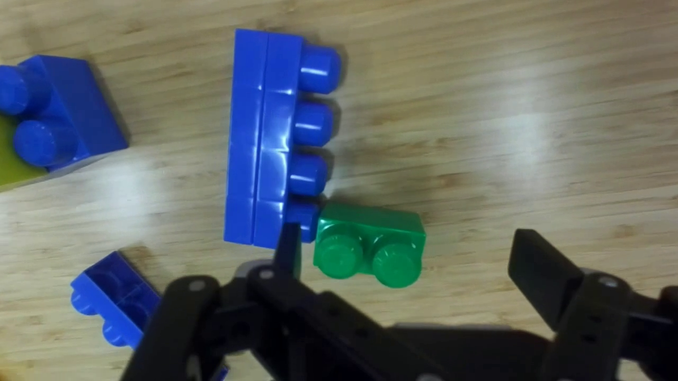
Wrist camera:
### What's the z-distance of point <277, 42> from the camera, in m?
0.209 m

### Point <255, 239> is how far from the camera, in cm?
24.2 cm

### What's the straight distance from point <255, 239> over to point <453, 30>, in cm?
17.3 cm

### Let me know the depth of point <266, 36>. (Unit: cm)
20.9 cm

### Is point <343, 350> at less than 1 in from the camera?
No

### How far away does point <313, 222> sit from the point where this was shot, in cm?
24.5 cm

